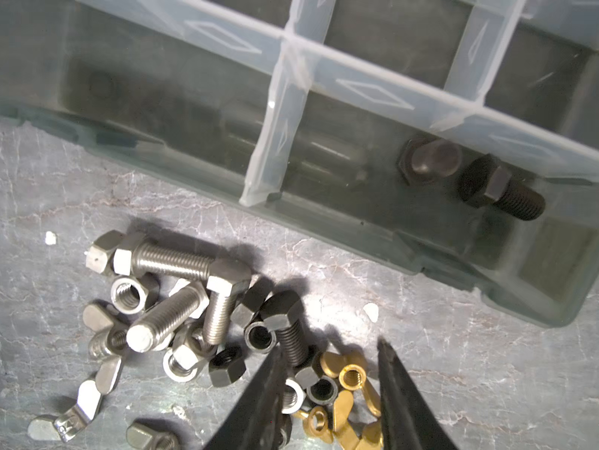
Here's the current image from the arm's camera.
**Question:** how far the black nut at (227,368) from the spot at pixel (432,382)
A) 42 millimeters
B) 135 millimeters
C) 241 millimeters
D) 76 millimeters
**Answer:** B)

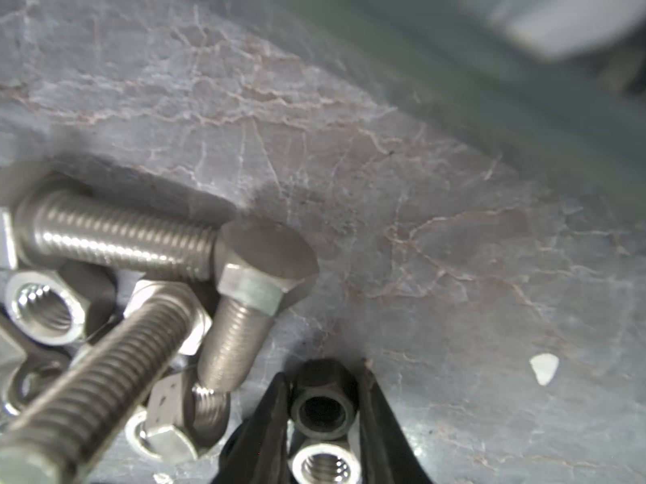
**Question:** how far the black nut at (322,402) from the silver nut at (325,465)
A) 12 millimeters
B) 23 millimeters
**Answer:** B)

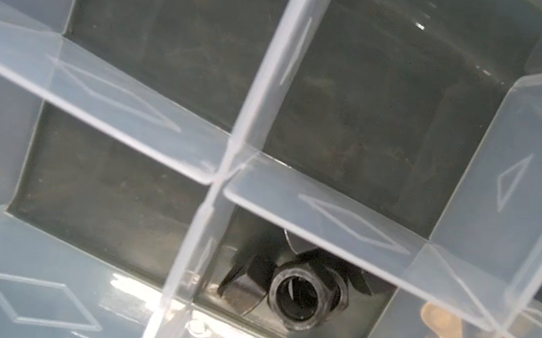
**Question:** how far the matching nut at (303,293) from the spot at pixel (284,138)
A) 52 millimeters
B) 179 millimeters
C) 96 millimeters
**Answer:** A)

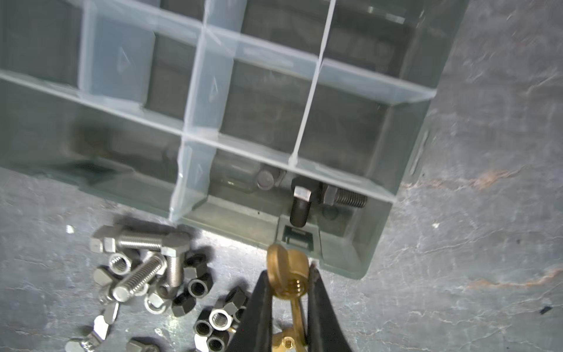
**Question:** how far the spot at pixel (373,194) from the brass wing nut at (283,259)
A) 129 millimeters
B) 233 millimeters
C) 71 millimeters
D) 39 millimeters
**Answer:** C)

